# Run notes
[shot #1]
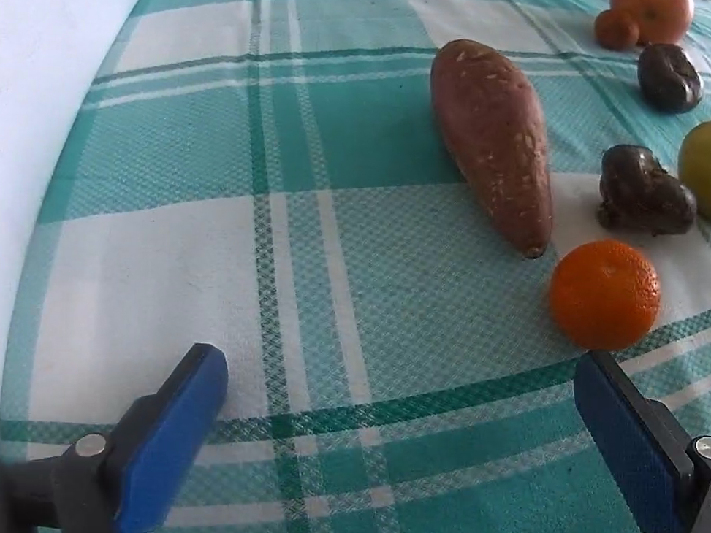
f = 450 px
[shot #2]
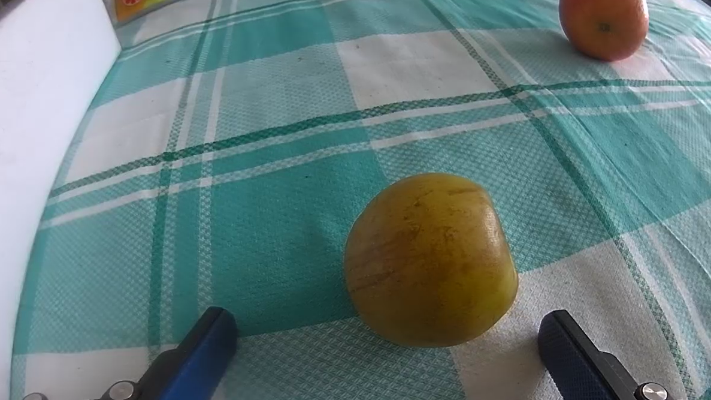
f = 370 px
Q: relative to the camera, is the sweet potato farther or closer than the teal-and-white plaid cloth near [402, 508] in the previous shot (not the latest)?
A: farther
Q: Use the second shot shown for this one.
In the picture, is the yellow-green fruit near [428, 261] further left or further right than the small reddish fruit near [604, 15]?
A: left
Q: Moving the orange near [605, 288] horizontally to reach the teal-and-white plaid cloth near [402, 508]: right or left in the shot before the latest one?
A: left
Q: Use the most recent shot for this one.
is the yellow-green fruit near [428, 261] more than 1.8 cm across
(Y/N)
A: Y
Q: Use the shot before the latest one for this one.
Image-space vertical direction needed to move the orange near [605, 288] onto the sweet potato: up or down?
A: up
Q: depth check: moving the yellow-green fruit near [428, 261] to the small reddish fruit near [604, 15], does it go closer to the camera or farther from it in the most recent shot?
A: farther
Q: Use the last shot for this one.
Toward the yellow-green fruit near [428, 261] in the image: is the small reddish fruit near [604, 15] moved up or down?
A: down
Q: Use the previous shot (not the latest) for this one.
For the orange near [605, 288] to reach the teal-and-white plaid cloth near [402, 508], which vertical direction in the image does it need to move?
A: down
